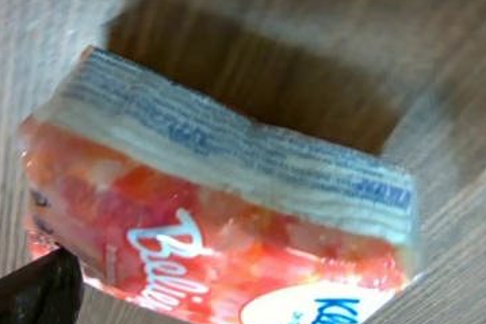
Seen from the wrist camera, the packet sits off the gripper axis vertically, at 23 millimeters up.
Relative to the camera, the packet sits at a depth of 74 millimeters.
